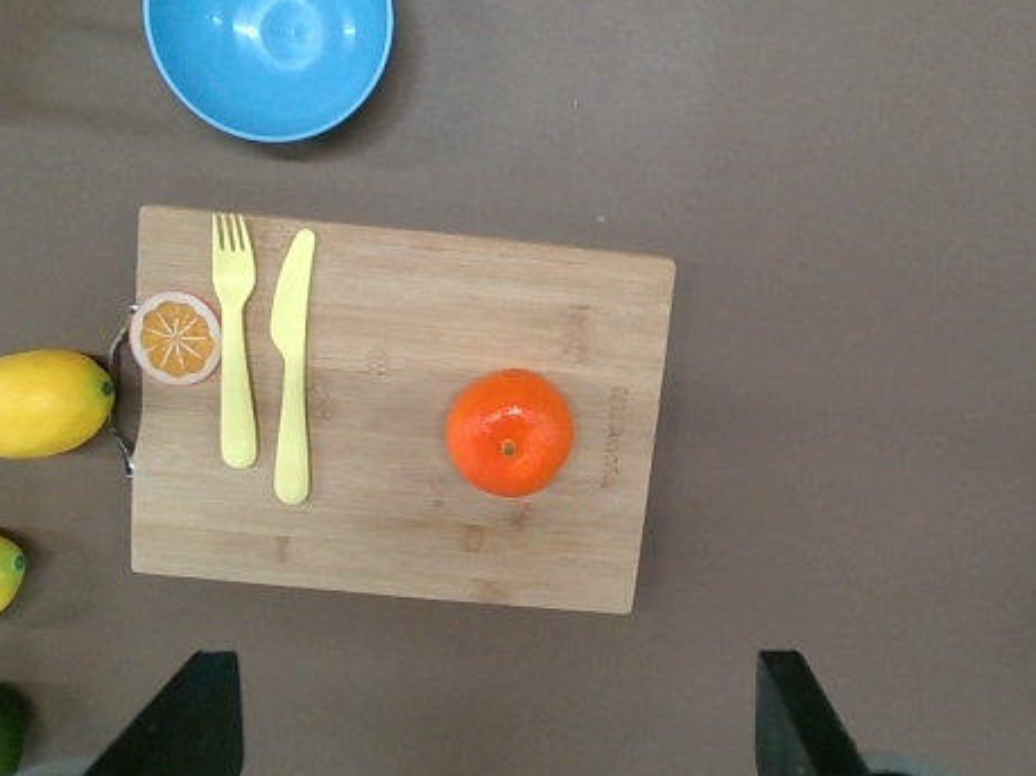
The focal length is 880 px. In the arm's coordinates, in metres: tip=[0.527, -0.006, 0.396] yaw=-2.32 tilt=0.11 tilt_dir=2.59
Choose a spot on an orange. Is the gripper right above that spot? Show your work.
Orange: pixel (512, 421)
Going straight down, the gripper lands at: (526, 316)
Error right in the image ~ -0.008 m
Error up in the image ~ -0.051 m
Image right, in the arm's axes = (cos(yaw), sin(yaw)) = (cos(-2.32), sin(-2.32)) = (-0.681, -0.732)
Image up, in the arm's axes = (-sin(yaw), cos(yaw)) = (0.732, -0.681)
Move = error right * image right + error up * image up = -0.008 * (-0.681, -0.732) + (-0.051) * (0.732, -0.681) = (-0.032, 0.041) m
Target = tip + move = (0.527, -0.006) + (-0.032, 0.041) = (0.495, 0.035) m
Length of the move = sqrt((-0.032)**2 + 0.041**2) = 0.052 m
Lined up (within 0.02 m)? 0.052 >= 0.02, so no
